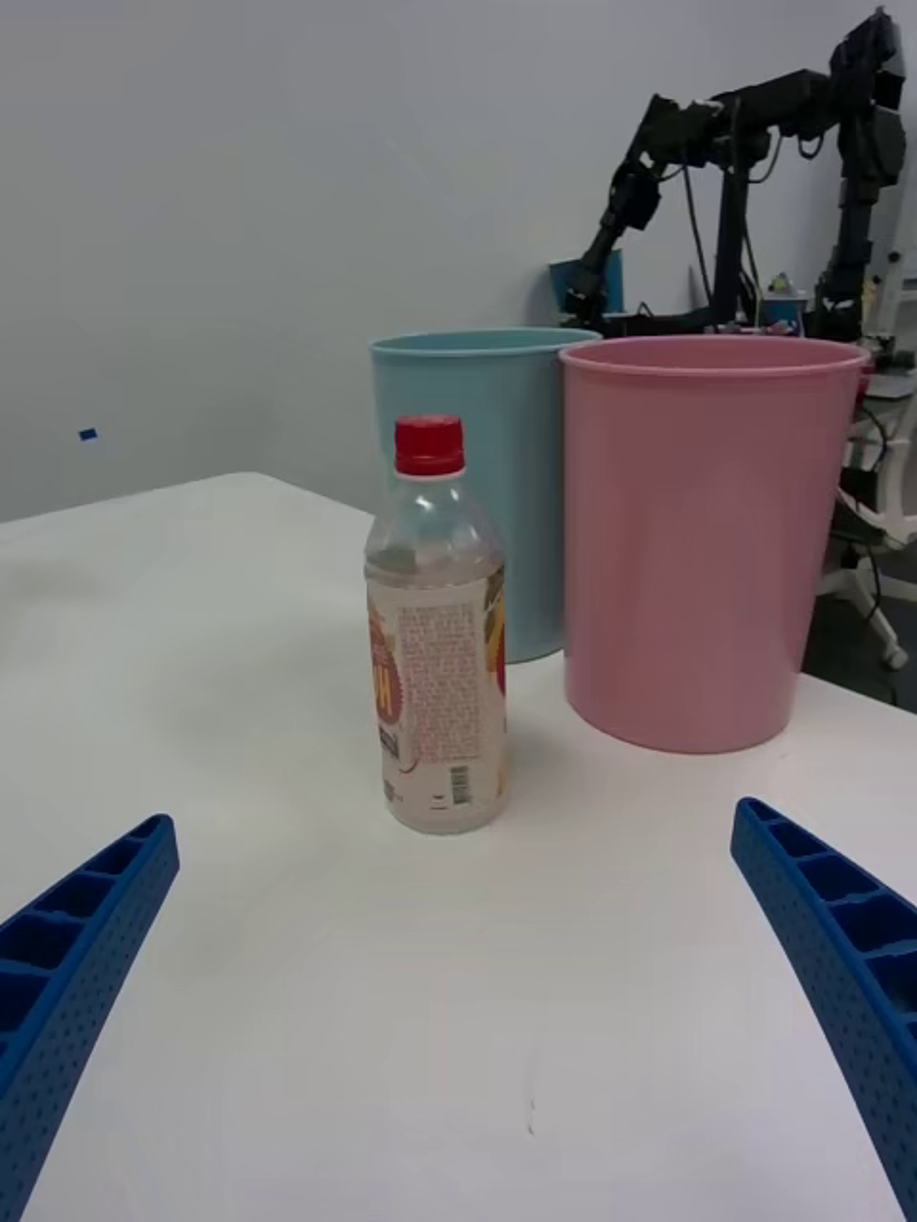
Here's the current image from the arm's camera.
(1) Pushing the pink bin at (698, 510) leftward: does that bring it nearer the image centre?
Solution: yes
(2) Pushing it toward the image centre, which direction does the pink bin at (698, 510) go: right or left?
Solution: left
